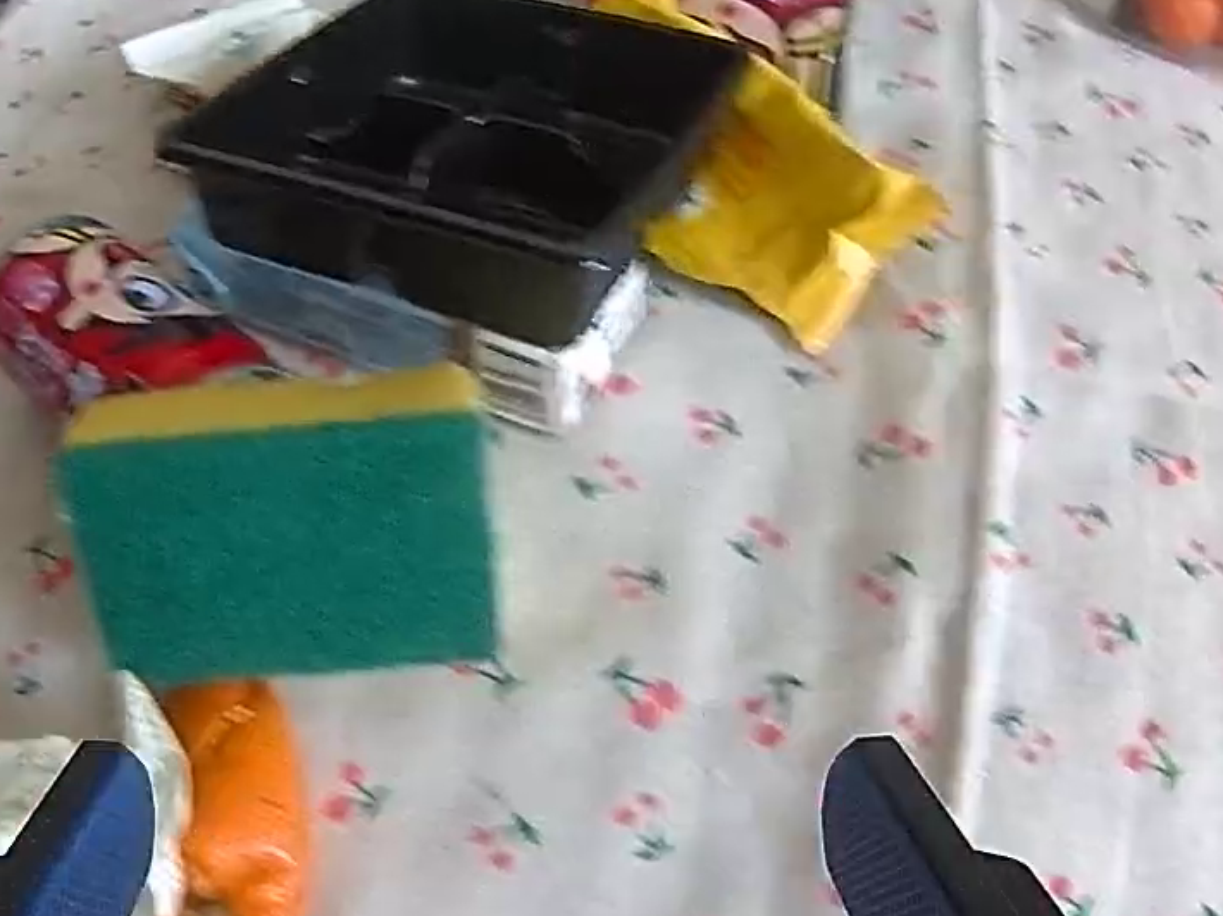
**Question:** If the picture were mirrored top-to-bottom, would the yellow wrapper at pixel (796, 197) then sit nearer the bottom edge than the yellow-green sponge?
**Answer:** yes

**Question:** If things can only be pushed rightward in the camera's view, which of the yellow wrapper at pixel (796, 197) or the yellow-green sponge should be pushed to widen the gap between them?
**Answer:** the yellow wrapper

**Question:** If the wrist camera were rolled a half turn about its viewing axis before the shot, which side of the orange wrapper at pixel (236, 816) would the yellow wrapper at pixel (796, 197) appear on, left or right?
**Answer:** left

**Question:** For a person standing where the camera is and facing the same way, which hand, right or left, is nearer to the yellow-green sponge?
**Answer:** left

